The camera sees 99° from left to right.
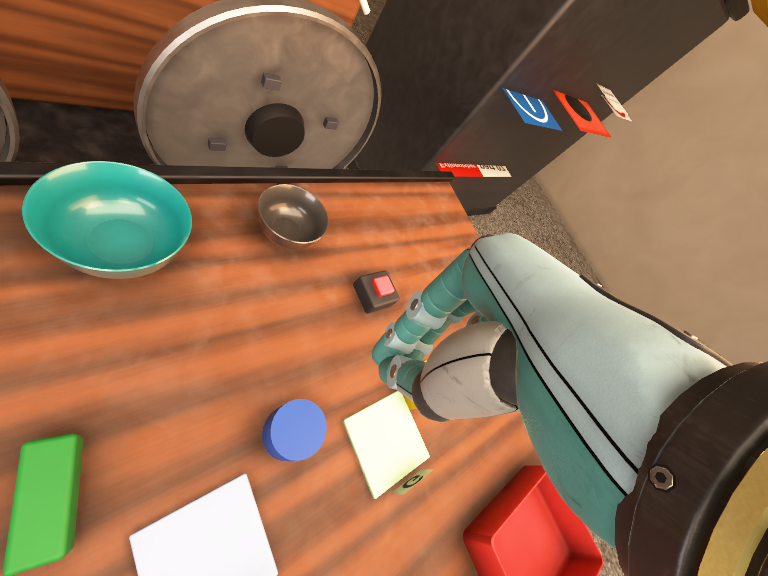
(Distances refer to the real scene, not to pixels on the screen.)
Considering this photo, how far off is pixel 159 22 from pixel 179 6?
0.178 feet

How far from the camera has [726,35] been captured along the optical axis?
2.088 m

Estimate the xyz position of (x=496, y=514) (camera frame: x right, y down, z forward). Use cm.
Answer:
(13.6, 27.5, 40.0)

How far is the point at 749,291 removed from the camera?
224.0 centimetres

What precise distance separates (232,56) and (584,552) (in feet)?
2.943

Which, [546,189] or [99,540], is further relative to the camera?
[546,189]

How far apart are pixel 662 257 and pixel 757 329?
2.353 feet

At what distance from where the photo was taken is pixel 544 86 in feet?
4.092

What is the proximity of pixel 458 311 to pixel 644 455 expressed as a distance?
117mm

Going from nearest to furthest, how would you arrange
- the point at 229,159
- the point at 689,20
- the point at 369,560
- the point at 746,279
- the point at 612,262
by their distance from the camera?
the point at 369,560
the point at 229,159
the point at 689,20
the point at 746,279
the point at 612,262

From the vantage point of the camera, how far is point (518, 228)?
8.412 ft

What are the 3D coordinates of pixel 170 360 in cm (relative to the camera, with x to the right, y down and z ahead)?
(-20.9, 7.1, 32.3)

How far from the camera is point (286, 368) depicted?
0.377 meters

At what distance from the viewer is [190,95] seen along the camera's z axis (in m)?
0.557

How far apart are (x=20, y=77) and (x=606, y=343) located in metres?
1.075

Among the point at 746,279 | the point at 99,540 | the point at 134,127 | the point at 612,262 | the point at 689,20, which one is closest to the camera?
the point at 99,540

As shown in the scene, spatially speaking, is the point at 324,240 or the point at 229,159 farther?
the point at 229,159

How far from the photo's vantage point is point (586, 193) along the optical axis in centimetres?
285.6

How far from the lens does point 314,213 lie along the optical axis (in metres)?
0.458

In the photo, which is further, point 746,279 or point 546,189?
point 546,189

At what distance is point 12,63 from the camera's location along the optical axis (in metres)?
0.641

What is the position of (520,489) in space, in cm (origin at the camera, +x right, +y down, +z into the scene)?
(17.8, 26.3, 43.0)

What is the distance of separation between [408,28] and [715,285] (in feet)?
8.845
